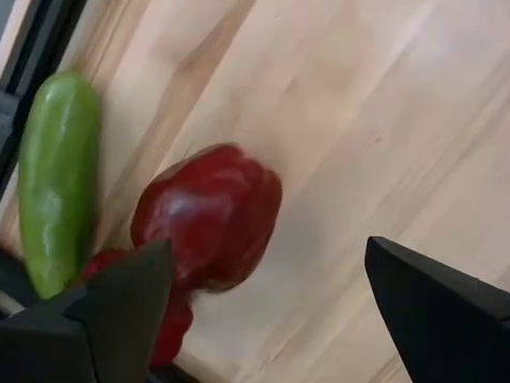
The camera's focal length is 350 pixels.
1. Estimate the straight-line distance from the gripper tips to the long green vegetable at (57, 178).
164 mm
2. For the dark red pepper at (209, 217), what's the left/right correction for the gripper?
26 mm to the left
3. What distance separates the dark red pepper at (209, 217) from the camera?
166 mm
